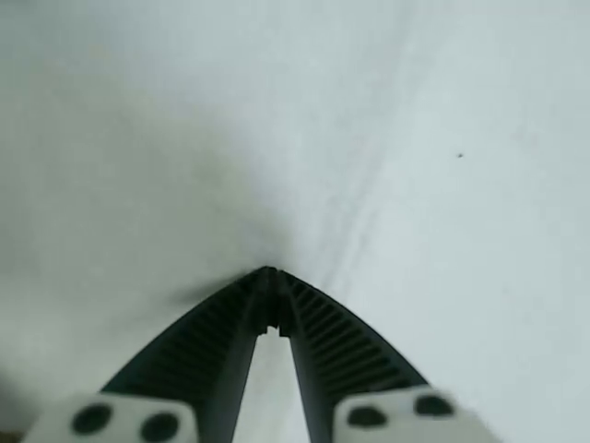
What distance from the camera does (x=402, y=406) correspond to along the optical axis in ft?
0.25

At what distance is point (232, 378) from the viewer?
0.09m

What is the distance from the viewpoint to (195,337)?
9.8 centimetres

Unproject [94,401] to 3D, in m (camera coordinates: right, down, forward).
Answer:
(-0.035, 0.033, 0.076)

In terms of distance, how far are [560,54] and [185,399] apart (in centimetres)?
13.9

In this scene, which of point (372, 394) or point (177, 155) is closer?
point (372, 394)

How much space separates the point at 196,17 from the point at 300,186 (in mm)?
53

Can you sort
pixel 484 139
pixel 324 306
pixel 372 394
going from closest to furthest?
pixel 372 394, pixel 324 306, pixel 484 139

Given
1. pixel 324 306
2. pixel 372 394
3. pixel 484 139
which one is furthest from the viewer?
pixel 484 139

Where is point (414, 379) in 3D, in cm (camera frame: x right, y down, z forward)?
(2.6, 3.4, 8.8)

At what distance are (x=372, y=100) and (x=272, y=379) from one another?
10.0cm

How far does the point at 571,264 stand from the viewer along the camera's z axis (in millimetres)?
158

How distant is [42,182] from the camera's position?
111 millimetres

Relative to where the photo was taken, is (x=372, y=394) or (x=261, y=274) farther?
(x=261, y=274)

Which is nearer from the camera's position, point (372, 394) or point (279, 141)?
point (372, 394)

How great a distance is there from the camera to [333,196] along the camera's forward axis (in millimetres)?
130

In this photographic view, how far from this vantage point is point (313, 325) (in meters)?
0.10

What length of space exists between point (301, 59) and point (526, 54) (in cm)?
6.8

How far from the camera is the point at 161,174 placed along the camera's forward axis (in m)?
0.12

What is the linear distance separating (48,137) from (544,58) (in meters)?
0.14

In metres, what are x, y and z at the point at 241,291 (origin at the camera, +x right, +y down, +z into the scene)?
(-0.014, 0.021, 0.116)

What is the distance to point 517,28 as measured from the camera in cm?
12.1

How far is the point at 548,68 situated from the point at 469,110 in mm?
27
